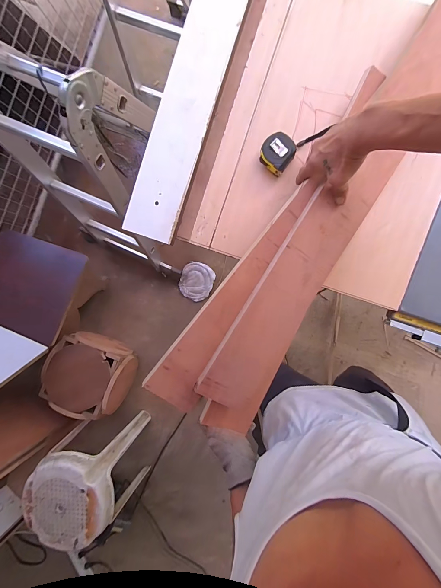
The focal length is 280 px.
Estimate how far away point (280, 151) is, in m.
0.521
